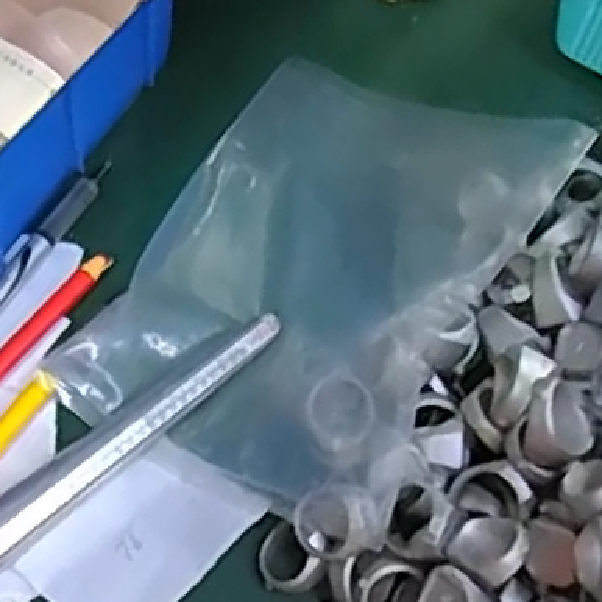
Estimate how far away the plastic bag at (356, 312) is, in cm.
39.3
